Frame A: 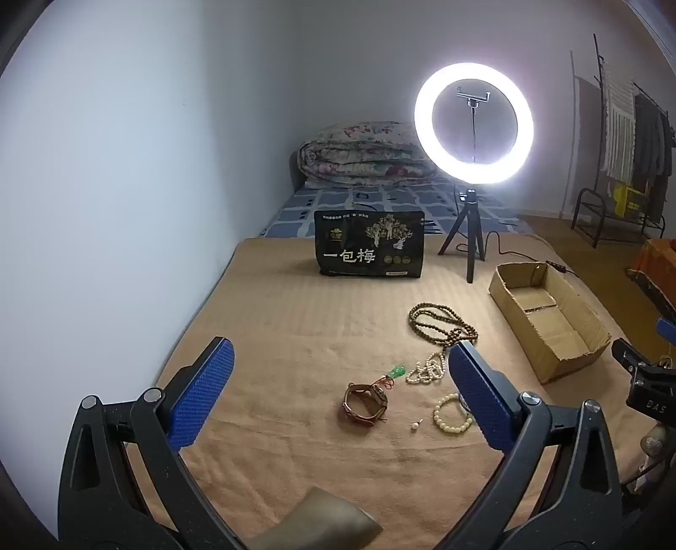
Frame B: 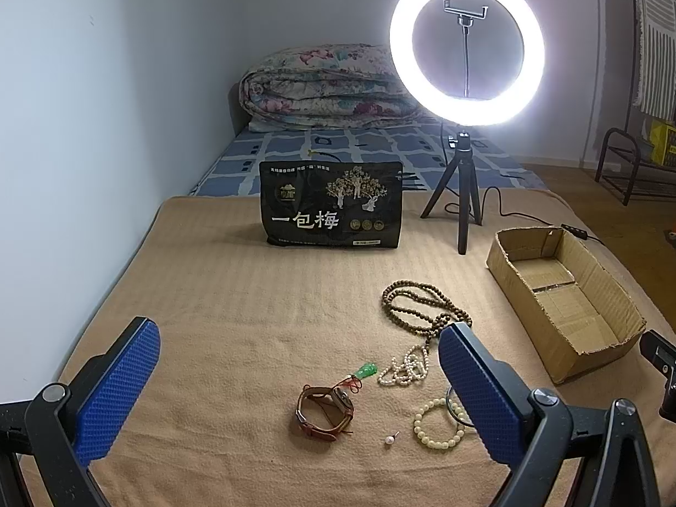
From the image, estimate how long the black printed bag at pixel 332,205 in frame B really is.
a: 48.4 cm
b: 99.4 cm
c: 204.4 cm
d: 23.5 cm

d

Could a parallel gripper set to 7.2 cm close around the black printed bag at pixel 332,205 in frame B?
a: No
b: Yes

a

